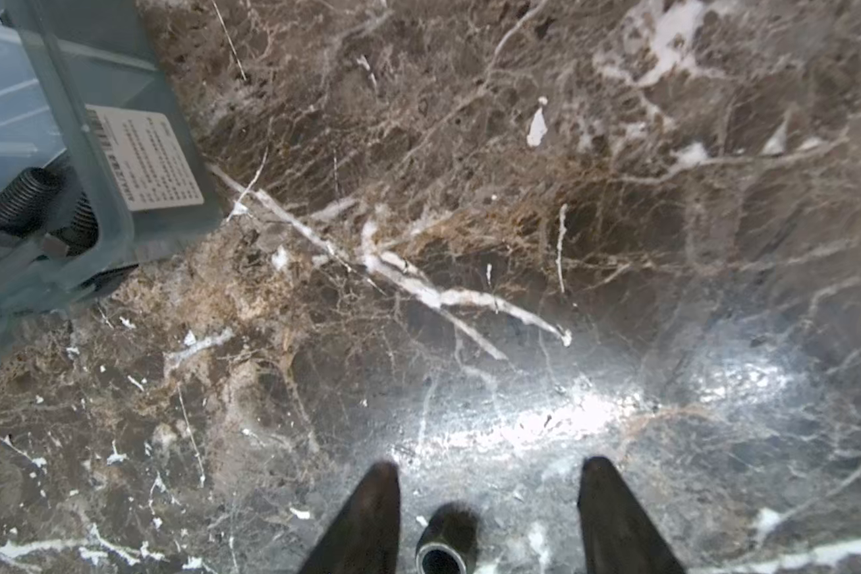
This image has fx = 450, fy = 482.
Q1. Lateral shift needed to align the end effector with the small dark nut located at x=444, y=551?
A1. Left by 1.7 centimetres

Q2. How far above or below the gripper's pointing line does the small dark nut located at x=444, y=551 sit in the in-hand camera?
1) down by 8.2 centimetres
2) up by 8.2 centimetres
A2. 1)

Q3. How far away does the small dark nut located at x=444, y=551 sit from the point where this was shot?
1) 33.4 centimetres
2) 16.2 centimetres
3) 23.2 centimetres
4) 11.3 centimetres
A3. 2)

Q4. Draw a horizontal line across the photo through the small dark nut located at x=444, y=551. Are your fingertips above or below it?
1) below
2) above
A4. 2)

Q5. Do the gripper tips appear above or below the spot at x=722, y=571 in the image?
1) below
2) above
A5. 2)

